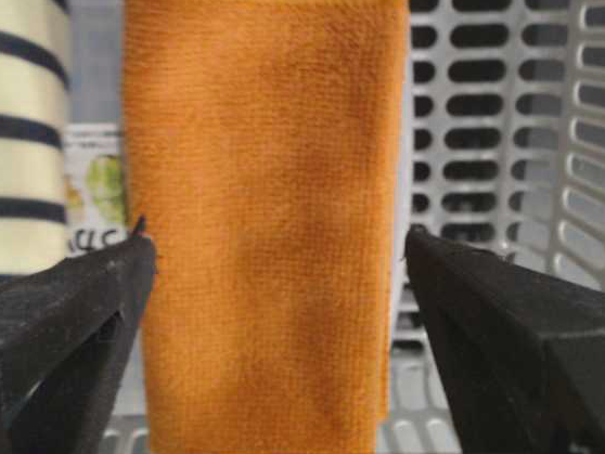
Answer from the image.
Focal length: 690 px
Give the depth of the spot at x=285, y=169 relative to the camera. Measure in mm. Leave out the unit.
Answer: 177
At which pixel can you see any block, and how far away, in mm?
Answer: not found
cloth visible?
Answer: yes
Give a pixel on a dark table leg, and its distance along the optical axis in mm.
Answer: dark table leg not visible
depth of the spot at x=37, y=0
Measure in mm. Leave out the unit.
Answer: 168
